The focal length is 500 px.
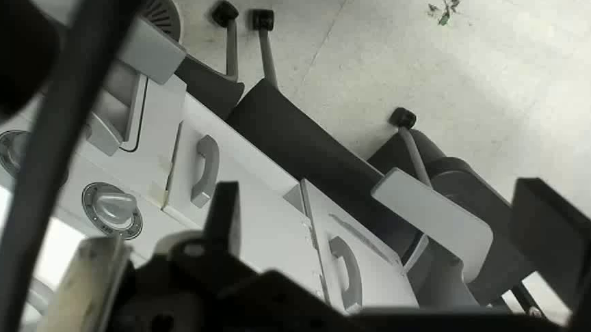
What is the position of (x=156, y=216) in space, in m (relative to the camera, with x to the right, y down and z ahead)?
(-0.127, 0.046, 0.460)

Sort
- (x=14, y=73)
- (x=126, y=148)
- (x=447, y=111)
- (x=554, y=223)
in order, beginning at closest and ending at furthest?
1. (x=14, y=73)
2. (x=554, y=223)
3. (x=126, y=148)
4. (x=447, y=111)

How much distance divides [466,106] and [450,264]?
69.7 cm

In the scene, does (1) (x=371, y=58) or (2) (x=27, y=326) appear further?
(1) (x=371, y=58)

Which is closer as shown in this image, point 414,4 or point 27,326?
point 27,326

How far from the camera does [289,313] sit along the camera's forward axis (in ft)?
0.286

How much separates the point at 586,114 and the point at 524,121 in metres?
0.180

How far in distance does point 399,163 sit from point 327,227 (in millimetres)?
552

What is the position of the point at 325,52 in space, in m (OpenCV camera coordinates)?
(0.076, -0.292, 1.283)

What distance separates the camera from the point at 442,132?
144.4 cm

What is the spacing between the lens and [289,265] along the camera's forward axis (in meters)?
0.596

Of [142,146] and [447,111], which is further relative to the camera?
[447,111]

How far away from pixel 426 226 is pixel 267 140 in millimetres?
290

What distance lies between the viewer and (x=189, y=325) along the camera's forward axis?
117 mm

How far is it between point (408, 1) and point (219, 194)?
1.197 m

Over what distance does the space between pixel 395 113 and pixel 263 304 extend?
1.340 meters

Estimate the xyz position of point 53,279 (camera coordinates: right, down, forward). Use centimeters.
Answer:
(-18.4, 8.6, 38.1)

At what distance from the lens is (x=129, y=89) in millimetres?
575

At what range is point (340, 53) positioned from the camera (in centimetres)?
128.8

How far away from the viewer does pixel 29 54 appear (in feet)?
0.249

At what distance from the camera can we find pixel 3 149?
14.40 inches

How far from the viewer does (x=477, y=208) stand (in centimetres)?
118.4

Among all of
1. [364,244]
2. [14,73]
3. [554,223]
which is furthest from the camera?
[364,244]
